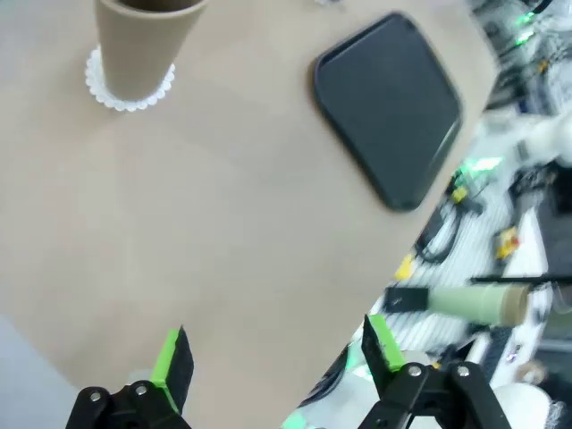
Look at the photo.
the spot at pixel (311, 206) distance from viewpoint (millimetres)	383
the spot at pixel (12, 266) → the spot at pixel (388, 308) length (millimetres)	635
the spot at pixel (222, 281) depth (millimetres)	323
